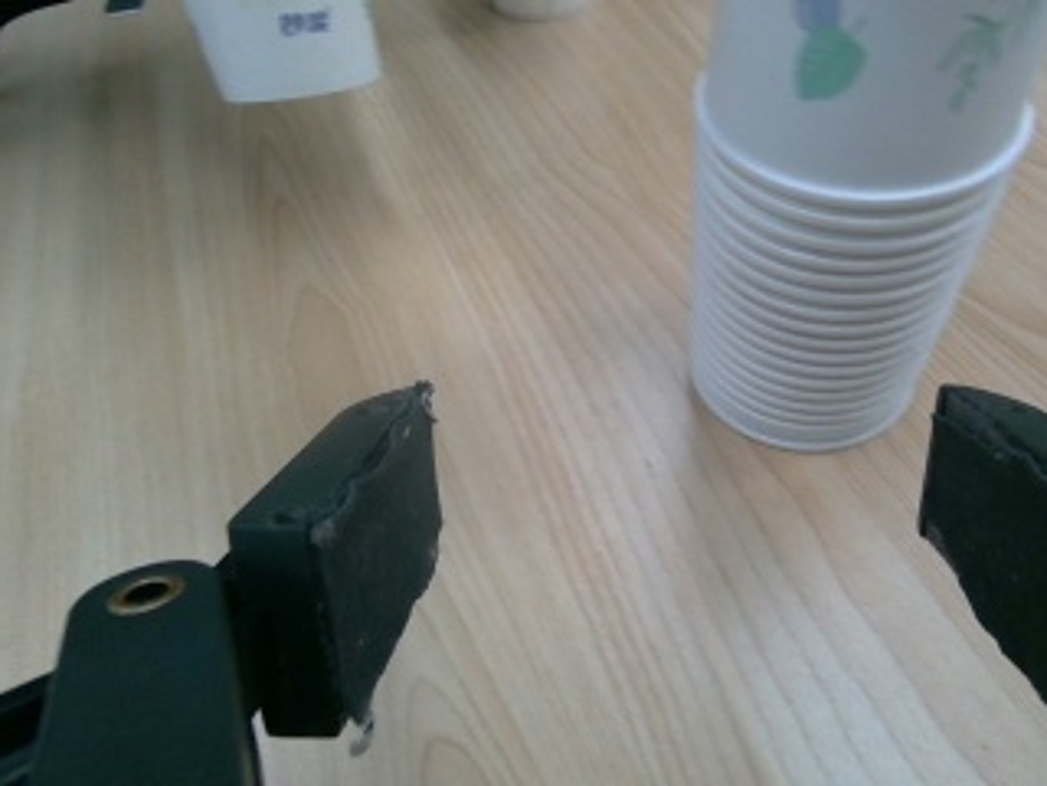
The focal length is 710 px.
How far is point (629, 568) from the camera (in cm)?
19.7
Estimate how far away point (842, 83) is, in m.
0.129
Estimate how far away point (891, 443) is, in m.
0.215
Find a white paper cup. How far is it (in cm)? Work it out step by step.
Pixel: (289, 50)
Endpoints: (204, 50), (377, 50)
Apparent size = 377 − 204 = 173 px
True size ≈ 5.4 cm
Depth = focal length × true size / apparent size = 710 × 5.4 / 173 = 22.2 cm
